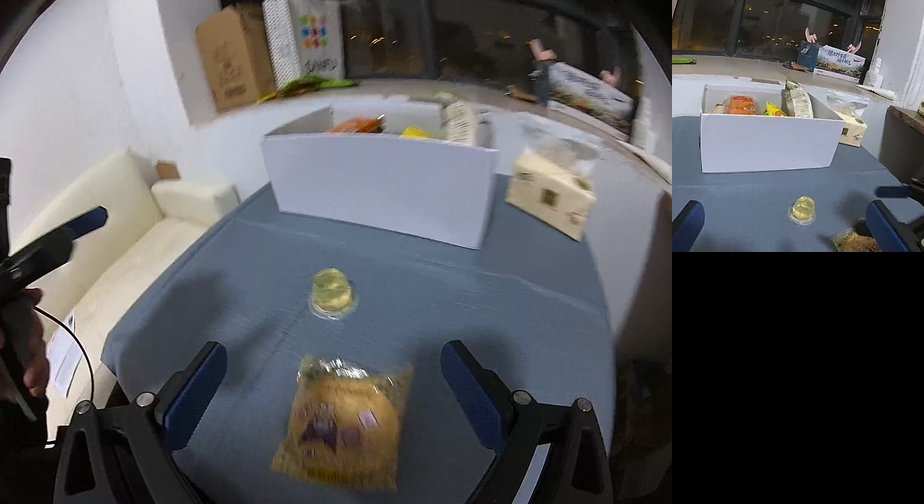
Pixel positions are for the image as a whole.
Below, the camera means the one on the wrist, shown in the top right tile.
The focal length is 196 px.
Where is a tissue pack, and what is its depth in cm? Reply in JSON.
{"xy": [851, 132], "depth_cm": 55.6}
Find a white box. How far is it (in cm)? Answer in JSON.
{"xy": [768, 139], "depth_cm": 35.4}
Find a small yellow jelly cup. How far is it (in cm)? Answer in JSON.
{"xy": [803, 208], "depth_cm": 30.2}
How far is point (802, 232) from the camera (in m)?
0.278
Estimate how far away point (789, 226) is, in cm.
28.4
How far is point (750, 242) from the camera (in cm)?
24.4
